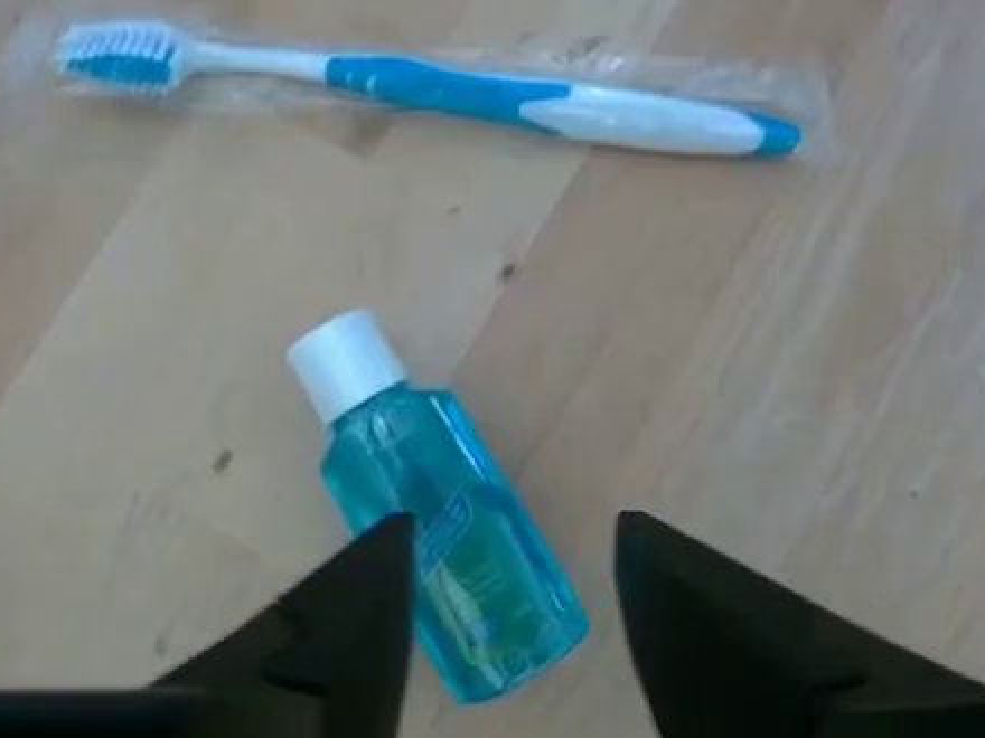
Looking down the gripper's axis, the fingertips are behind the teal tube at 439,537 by 3.9 centimetres.
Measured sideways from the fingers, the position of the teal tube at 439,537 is 1.1 centimetres left.
